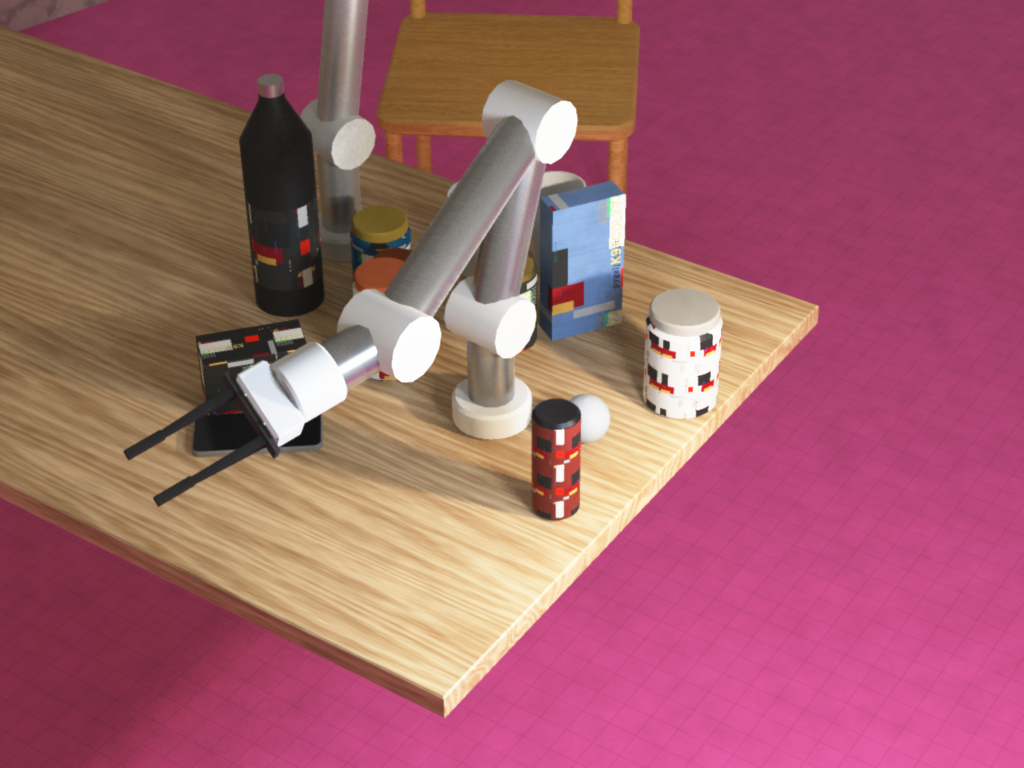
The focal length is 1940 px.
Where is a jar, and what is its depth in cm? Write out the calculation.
Position in the image: (682, 354)
Edges: (678, 418), (686, 288)
Apparent size = √((686 - 678)² + (418 - 288)²) = 130 px
Actual size ≈ 15.1 cm
Depth = focal length · actual size / apparent size = 1940 · 15.1 / 130 = 225.3 cm
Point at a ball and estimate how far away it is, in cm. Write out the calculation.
Position in the image: (592, 417)
Edges: (585, 394), (598, 438)
Apparent size = √((598 - 585)² + (438 - 394)²) = 46 px
Actual size ≈ 5.2 cm
Depth = focal length · actual size / apparent size = 1940 · 5.2 / 46 = 219.3 cm
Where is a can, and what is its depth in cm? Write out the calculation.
Position in the image: (556, 459)
Edges: (532, 459), (580, 459)
Apparent size = 580 - 532 = 48 px
Actual size ≈ 5.2 cm
Depth = focal length · actual size / apparent size = 1940 · 5.2 / 48 = 210.2 cm
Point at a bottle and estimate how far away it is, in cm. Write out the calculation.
Position in the image: (281, 205)
Edges: (245, 198), (316, 191)
Apparent size = √((316 - 245)² + (198 - 191)²) = 71 px
Actual size ≈ 8.6 cm
Depth = focal length · actual size / apparent size = 1940 · 8.6 / 71 = 235.0 cm
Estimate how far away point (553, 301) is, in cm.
237.0
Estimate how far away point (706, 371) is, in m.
2.238
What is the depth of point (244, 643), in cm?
292.4
